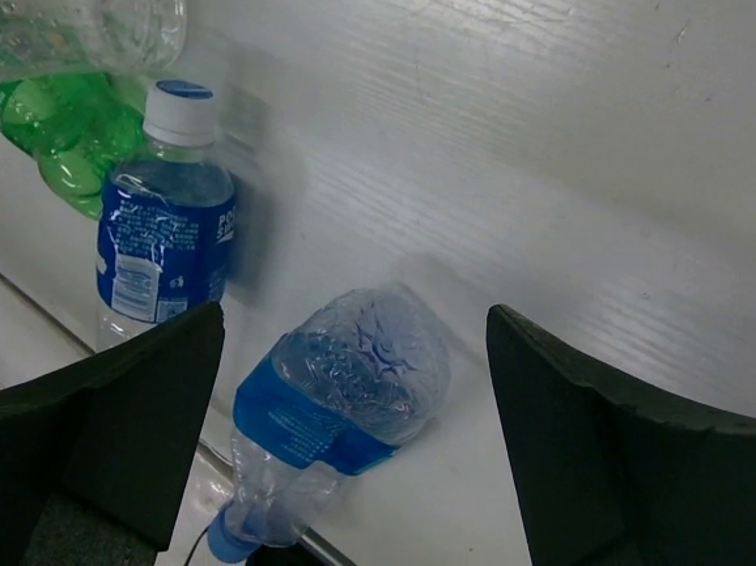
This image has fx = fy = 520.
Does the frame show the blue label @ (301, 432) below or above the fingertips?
below
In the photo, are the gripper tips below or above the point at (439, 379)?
above
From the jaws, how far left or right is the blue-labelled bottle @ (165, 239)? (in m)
left by 0.090 m
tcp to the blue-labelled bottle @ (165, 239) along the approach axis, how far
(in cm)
approx. 7.3 cm
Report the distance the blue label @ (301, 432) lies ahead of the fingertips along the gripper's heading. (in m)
approx. 0.013 m
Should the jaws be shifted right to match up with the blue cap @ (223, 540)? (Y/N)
N
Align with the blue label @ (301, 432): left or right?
left
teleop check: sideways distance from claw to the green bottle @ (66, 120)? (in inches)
left by 5.9 in
